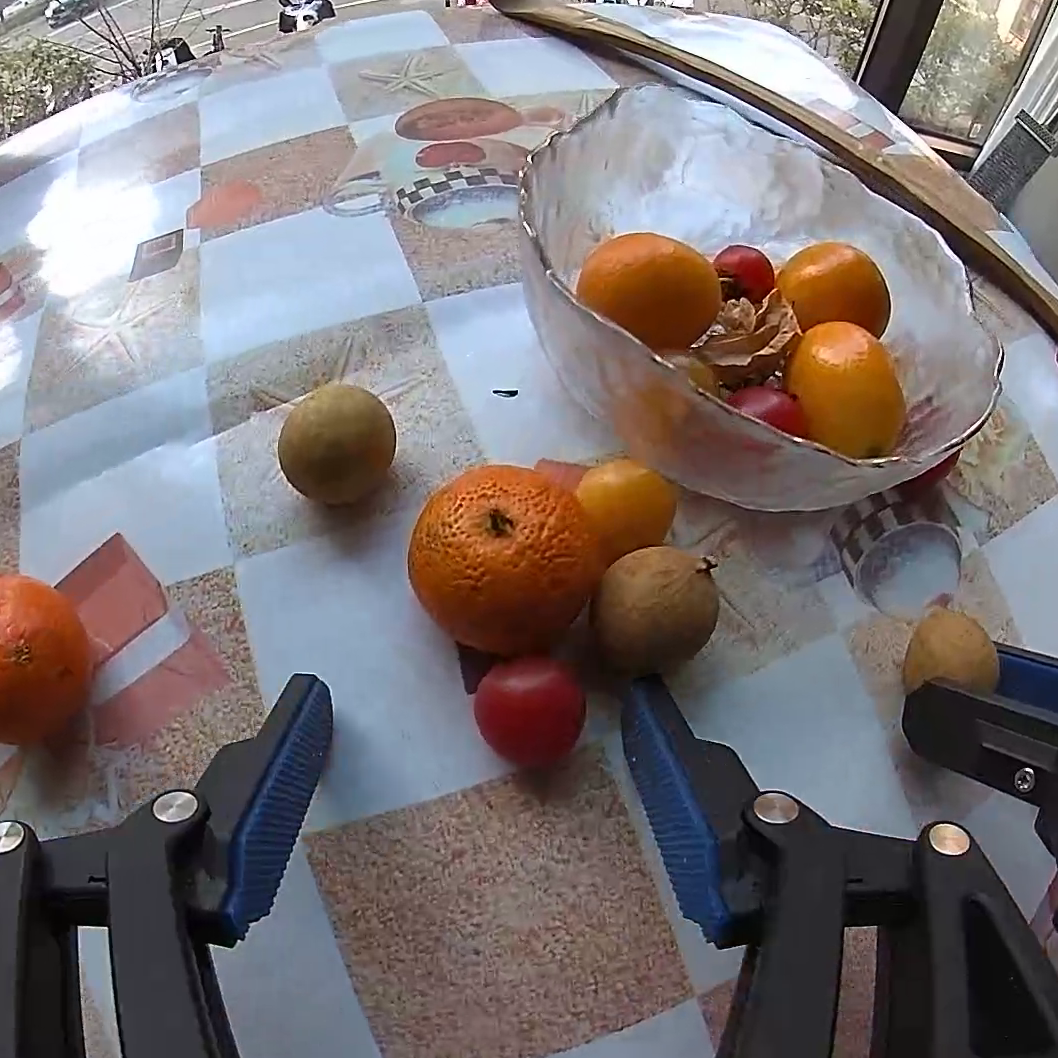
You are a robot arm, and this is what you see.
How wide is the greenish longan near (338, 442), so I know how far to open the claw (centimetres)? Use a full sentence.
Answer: A grasp on the greenish longan near (338, 442) requires a jaw opening of about 2.6 cm.
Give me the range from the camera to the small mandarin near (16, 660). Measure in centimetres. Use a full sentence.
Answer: In this image, the depth of the small mandarin near (16, 660) is roughly 9.8 cm.
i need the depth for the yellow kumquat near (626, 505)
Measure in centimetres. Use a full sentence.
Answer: The yellow kumquat near (626, 505) lies at roughly 12.3 cm from the camera.
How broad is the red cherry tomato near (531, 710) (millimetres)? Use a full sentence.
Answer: Edge to edge, the red cherry tomato near (531, 710) spans 21 mm.
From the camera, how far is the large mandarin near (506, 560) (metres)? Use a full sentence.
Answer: The large mandarin near (506, 560) lies at roughly 0.107 m from the camera.
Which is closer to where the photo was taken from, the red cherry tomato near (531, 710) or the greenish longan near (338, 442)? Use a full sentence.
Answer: Between the red cherry tomato near (531, 710) and the greenish longan near (338, 442), the one that comes first in depth is the red cherry tomato.
